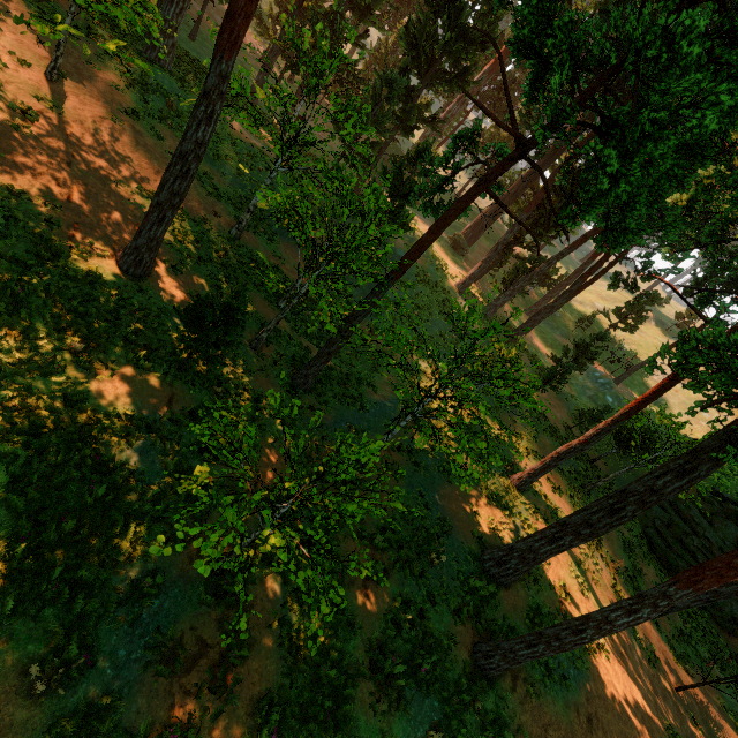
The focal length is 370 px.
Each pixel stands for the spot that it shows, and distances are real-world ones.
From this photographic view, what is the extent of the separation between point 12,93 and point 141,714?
20.0m

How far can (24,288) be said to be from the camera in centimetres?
977

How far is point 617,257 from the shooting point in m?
29.7

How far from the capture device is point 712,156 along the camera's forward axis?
10.2 m

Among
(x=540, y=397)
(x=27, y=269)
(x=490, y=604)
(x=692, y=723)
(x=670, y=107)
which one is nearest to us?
(x=670, y=107)

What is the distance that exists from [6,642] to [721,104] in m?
16.3

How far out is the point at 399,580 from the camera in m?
11.4

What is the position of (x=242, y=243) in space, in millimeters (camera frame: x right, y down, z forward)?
(-6582, -6522, 19234)

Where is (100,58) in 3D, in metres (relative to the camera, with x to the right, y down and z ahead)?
(-13.85, -16.05, 19.06)

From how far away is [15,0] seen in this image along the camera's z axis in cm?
1677

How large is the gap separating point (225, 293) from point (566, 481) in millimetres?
21531

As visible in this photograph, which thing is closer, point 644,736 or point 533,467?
point 644,736

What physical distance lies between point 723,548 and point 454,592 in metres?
23.0

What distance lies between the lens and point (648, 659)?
15969 mm

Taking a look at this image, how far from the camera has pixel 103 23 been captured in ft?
66.6

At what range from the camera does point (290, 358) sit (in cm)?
1661

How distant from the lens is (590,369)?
4028 centimetres

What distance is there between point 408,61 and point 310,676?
122ft

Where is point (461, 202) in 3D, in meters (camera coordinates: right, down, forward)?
(3.08, -5.54, 12.26)

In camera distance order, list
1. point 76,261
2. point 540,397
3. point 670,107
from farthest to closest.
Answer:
point 540,397 → point 76,261 → point 670,107

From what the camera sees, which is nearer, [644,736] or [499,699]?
[499,699]

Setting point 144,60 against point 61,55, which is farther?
point 144,60

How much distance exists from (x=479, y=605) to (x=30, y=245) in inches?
697
